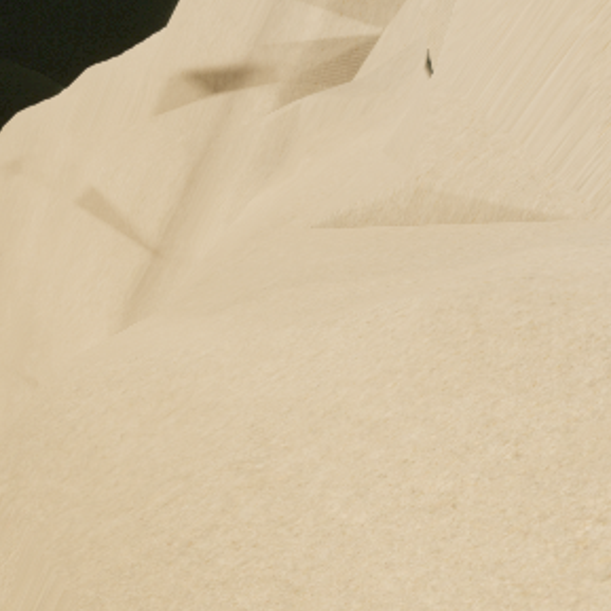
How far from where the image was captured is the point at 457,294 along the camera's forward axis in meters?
1.67

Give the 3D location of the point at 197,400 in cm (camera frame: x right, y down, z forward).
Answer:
(-35, 31, 211)

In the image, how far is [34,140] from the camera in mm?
8266

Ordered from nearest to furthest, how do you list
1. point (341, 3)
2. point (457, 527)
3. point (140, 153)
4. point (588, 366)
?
point (457, 527) < point (588, 366) < point (341, 3) < point (140, 153)

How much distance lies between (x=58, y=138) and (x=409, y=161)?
19.8 ft

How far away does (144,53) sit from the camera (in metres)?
7.23

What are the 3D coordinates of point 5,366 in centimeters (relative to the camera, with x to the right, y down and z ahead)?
(-354, 75, 774)

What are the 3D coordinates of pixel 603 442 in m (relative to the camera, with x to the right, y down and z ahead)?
(0.52, 0.25, 1.20)

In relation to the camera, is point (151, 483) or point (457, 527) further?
point (151, 483)

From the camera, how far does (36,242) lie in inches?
319

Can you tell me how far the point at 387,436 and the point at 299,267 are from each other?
5.03ft

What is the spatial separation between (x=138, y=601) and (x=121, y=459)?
2.77 ft

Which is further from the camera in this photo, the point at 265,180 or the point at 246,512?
the point at 265,180

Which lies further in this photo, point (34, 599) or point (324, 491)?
point (34, 599)

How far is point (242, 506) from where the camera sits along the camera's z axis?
4.68 ft

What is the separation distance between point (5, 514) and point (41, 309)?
5475 mm

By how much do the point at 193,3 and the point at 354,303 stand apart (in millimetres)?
5380

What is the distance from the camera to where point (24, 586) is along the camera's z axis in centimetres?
197

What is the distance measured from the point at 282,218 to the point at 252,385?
81.5 inches

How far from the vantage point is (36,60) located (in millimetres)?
31742

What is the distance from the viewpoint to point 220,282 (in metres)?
3.48

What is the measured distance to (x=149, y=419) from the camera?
7.39 ft

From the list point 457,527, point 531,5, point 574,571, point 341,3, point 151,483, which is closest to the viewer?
point 574,571
